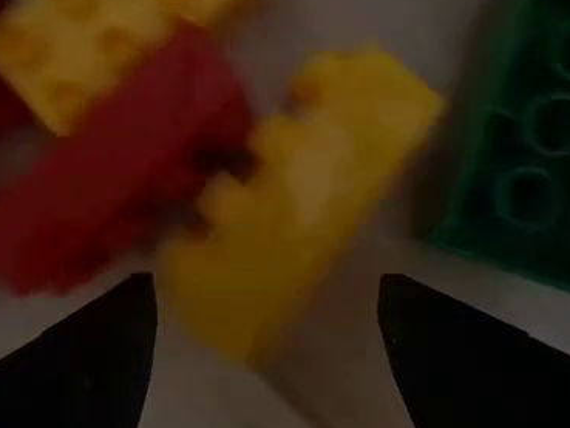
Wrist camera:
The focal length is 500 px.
Suppose a hand presses on the camera-view right side of the green brick located at <547, 122> and shoves it sideways; will the green brick located at <547, 122> go toward the gripper or away from the gripper?
A: toward the gripper
B: away from the gripper
A
To line the yellow brick located at <294, 192> up horizontally with the red brick located at <107, 192> in the image, which way should it slide, right or left?
A: left
B: right
A
Suppose the red brick located at <107, 192> gets flicked horizontally so it leaves the picture as soon as possible. Does it go right or left?
A: right
B: left
B
Suppose a haze effect is added that grows stronger toward the top of the picture; which of the green brick located at <547, 122> or the red brick located at <107, 192> looks hazier?
A: the green brick
B: the red brick
A
If the yellow brick located at <294, 192> were pushed directly away from the green brick located at <547, 122>, would it move to the right or left in the image?
A: left
B: right
A
